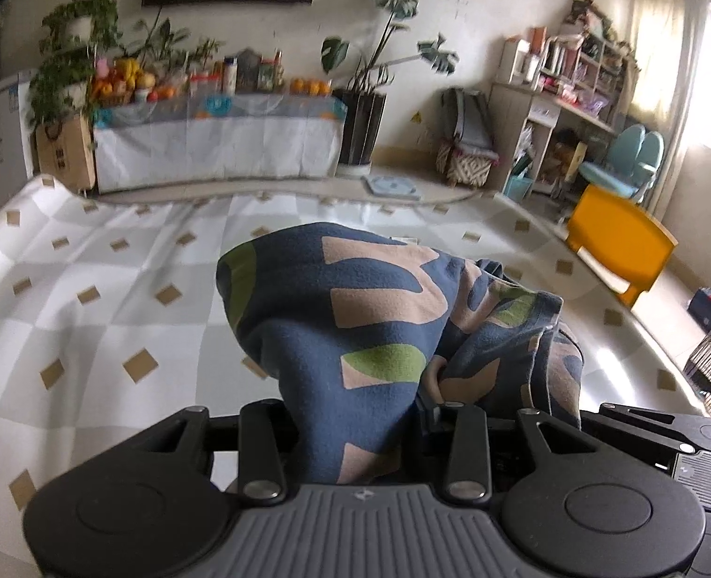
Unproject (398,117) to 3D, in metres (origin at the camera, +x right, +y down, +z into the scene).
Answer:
(0.252, -1.040, 1.925)

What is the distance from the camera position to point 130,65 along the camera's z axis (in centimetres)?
116.7

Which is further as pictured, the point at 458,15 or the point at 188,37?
the point at 458,15

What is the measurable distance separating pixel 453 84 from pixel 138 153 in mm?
1815

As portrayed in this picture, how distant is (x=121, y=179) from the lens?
4.444 feet

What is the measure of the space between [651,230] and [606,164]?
1.756 m

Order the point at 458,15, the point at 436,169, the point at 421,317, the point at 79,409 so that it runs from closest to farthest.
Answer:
the point at 421,317, the point at 79,409, the point at 458,15, the point at 436,169

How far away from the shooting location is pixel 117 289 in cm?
54.1

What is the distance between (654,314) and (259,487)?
6.425 ft

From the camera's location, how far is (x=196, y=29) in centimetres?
129.6

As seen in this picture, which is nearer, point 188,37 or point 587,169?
point 188,37

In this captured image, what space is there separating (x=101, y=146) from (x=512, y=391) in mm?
1812

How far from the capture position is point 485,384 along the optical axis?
0.130m

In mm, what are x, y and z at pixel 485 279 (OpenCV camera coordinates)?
(75, -6, 191)

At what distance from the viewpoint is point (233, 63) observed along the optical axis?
1426mm

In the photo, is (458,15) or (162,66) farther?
(458,15)

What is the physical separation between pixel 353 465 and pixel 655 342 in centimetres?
74.3

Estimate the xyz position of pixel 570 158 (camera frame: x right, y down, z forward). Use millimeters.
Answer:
(1577, -987, 2106)

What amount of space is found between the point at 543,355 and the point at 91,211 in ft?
3.367

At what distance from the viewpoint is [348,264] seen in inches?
5.15

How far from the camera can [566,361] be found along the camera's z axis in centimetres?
12.7

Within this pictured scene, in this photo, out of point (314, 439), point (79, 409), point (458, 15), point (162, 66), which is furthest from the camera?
point (458, 15)

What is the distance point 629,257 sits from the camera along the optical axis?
0.654 metres
